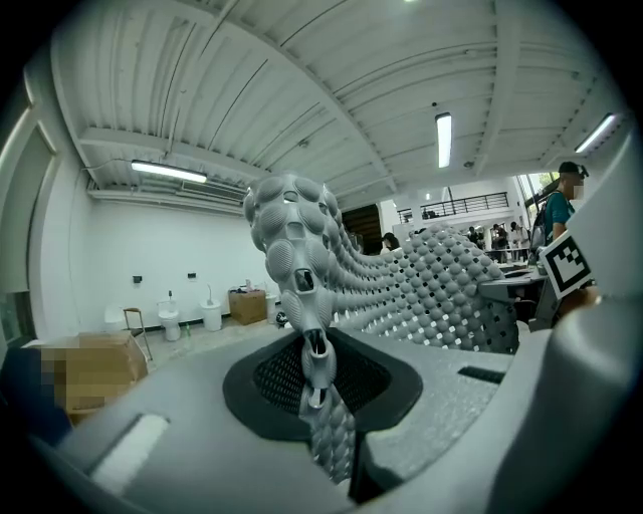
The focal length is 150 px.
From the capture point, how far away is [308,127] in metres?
1.606

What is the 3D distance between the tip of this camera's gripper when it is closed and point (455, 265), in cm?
30.5

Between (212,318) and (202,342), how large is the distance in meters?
0.544

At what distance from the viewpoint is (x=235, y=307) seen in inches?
119.32

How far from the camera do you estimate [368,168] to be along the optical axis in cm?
259.3

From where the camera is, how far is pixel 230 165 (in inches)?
75.40

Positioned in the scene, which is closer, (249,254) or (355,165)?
(355,165)

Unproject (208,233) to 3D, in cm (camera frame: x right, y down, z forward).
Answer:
(-249.3, -49.1, 298.3)

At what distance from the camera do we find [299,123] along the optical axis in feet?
5.019

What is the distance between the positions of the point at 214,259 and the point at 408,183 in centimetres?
484.3

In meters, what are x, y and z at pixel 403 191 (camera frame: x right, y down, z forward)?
(1.994, -1.512, 3.168)

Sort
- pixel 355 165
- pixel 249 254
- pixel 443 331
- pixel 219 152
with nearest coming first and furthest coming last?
1. pixel 443 331
2. pixel 219 152
3. pixel 355 165
4. pixel 249 254

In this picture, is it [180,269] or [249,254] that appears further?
[249,254]

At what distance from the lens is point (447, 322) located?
22.3 centimetres

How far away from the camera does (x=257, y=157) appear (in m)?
2.041

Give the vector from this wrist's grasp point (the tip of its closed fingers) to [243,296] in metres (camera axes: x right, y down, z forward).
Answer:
(-1.510, 0.780, 2.693)

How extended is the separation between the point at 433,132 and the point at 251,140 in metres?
2.576

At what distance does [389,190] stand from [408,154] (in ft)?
4.162

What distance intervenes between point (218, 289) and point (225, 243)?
3.620ft

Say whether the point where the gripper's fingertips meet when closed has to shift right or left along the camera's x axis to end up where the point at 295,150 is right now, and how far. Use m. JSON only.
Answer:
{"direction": "left", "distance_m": 0.353}

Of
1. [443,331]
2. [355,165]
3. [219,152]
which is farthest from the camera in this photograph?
[355,165]

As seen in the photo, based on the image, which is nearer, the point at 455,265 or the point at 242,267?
the point at 455,265

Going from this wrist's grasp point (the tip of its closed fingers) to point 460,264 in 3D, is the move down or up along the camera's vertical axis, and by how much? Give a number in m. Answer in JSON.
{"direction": "up", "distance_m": 0.034}

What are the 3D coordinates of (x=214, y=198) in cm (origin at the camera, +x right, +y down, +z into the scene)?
(-207.7, -113.5, 258.0)

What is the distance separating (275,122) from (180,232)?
2826 millimetres

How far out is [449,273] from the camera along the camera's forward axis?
0.256m

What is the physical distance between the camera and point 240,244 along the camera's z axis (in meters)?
3.597
